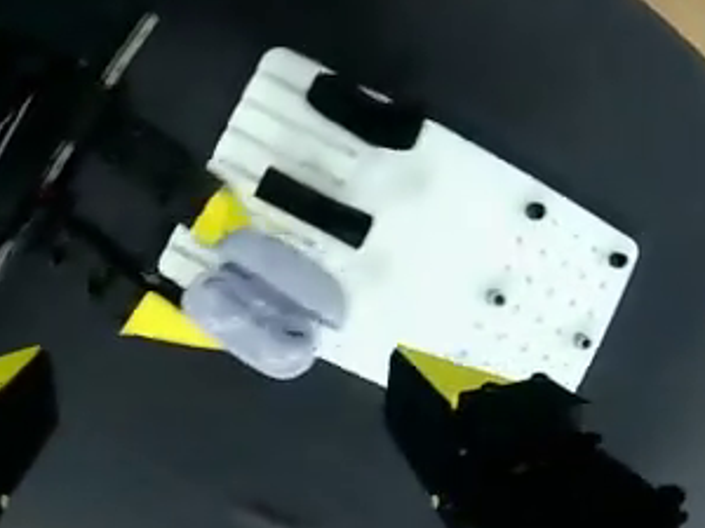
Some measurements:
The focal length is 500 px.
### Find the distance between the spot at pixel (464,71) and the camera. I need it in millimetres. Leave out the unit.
304

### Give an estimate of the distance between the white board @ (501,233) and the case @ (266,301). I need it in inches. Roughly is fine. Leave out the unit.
8

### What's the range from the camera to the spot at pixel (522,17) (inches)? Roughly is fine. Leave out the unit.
12

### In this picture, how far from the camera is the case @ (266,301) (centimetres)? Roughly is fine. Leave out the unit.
16

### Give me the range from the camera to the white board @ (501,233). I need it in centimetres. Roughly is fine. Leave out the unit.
31

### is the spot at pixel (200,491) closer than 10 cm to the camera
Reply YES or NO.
NO

